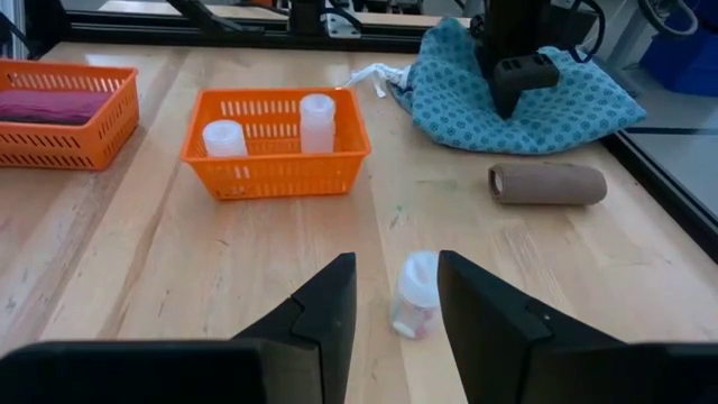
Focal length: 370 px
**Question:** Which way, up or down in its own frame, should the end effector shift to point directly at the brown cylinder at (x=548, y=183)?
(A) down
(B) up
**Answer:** A

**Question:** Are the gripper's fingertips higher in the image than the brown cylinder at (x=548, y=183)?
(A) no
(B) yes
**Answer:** A

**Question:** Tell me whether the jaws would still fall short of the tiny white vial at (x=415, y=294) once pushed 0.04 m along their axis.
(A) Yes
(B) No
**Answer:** A

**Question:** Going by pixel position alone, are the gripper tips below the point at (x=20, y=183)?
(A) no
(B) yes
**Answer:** B

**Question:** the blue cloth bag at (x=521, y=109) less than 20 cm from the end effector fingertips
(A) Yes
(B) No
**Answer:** B

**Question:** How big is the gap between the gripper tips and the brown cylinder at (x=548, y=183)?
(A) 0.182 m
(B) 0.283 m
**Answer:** B

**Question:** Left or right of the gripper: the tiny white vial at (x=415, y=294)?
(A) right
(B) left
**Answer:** A

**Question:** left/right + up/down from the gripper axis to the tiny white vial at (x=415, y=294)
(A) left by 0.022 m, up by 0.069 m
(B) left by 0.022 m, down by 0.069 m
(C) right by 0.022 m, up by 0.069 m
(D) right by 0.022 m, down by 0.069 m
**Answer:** D

